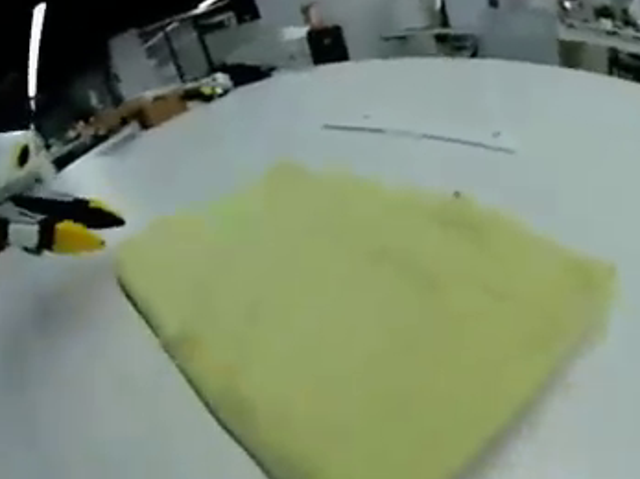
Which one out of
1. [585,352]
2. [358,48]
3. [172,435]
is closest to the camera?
[585,352]

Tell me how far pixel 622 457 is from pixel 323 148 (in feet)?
1.438

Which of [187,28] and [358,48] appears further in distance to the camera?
[187,28]

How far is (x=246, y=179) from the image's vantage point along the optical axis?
1.499ft

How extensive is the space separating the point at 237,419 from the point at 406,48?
307.3 centimetres

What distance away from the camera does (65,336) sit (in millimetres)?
295

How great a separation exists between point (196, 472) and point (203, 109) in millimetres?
1228

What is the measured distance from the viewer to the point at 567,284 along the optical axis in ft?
0.602

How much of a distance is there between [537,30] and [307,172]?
65.02 inches

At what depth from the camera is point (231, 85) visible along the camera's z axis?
4.447ft

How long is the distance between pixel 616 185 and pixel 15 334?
62.8 centimetres

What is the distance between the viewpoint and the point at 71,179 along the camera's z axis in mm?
1124

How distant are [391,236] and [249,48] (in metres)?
1.820

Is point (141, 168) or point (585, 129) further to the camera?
point (141, 168)

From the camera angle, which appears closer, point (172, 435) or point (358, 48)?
point (172, 435)

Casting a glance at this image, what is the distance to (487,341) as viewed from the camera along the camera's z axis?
0.551 feet

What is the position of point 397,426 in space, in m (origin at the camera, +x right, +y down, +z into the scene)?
(0.032, 0.077, 0.146)

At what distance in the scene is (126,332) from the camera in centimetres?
26.6

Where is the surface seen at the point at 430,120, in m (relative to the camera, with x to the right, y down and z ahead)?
(0.139, -0.161, 0.484)

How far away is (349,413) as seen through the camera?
0.525 feet

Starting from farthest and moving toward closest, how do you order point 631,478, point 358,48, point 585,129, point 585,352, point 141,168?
point 358,48 → point 141,168 → point 585,129 → point 585,352 → point 631,478

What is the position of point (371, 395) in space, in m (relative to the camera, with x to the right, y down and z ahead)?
(0.023, 0.070, 0.165)

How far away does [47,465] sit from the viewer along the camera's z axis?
6.93 inches
